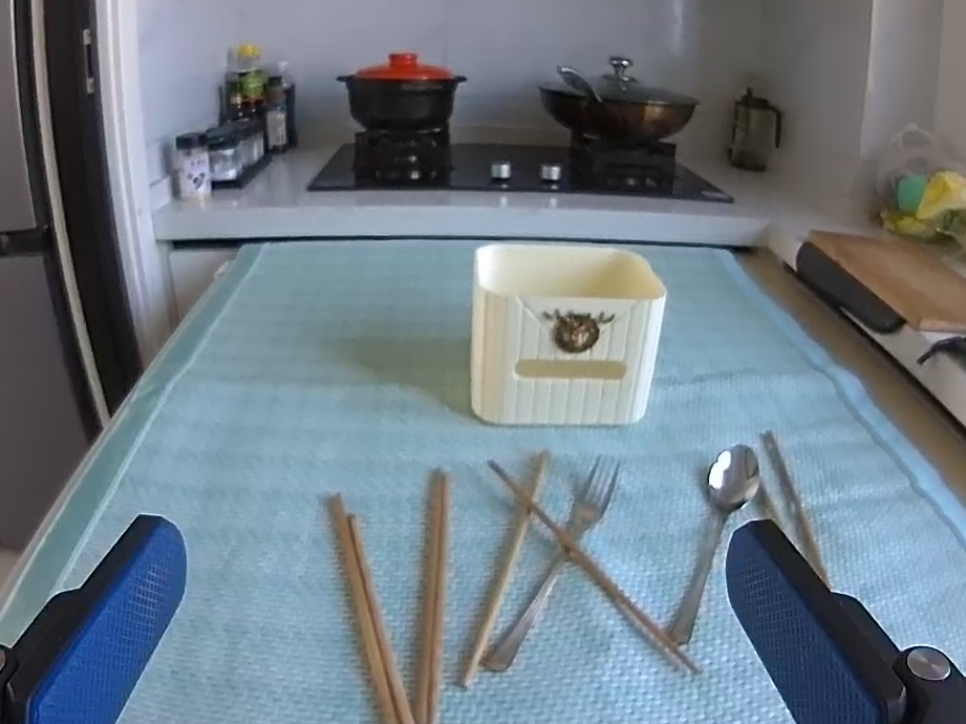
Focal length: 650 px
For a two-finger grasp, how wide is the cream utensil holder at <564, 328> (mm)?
156
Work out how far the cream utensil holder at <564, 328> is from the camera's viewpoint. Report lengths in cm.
51.8
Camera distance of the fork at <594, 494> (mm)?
475
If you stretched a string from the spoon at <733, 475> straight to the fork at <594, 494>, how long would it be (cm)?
11.5
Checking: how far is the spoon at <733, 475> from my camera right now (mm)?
471
